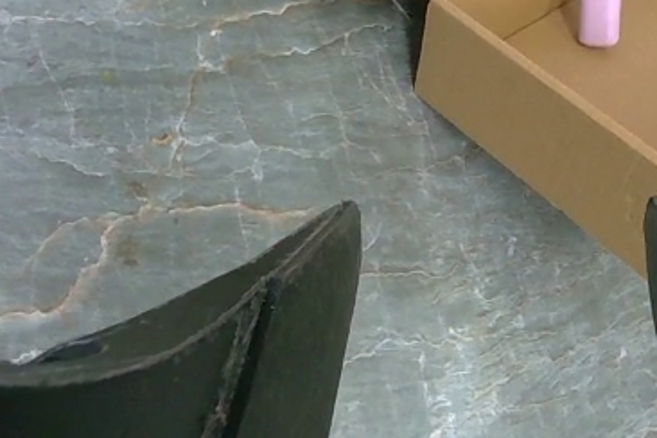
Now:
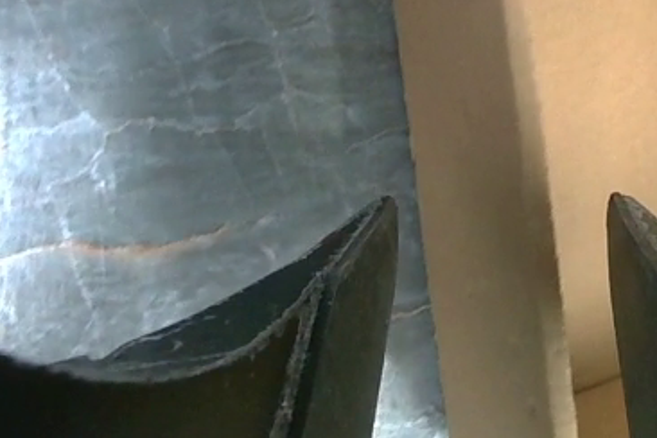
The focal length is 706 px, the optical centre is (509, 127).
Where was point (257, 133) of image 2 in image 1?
[330, 161]
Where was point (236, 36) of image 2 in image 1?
[322, 112]
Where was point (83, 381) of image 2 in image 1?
on the gripper
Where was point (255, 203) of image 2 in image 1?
[327, 197]
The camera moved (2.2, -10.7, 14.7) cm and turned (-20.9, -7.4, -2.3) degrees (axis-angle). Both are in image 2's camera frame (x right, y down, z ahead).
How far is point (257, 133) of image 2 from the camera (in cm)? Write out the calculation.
Match in image 1: (330, 161)
Lens distortion: small
Without the rotation = (330, 161) rotated by (20.9, 7.4, 2.3) degrees = (423, -108)
Parallax in y = -108 - 133 = -241 px
Pixels from centre = -108 - 127 = -235 px
Depth = (focal length · move down - pixels from centre · move ahead) / parallax = (706 · (-10.7) - (-235) · 14.7) / (-241) = (-7554.2 - (-3454.5)) / (-241) = -4099.7 / (-241) = 17.0 cm
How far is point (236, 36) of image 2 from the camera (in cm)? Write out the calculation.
Match in image 1: (322, 112)
Lens distortion: small
Without the rotation = (322, 112) rotated by (20.9, 7.4, 2.3) degrees = (413, -162)
Parallax in y = -162 - 36 = -198 px
Pixels from centre = -162 - 127 = -289 px
Depth = (focal length · move down - pixels from centre · move ahead) / parallax = (706 · (-10.7) - (-289) · 14.7) / (-198) = (-7554.2 - (-4248.3)) / (-198) = -3305.9 / (-198) = 16.7 cm
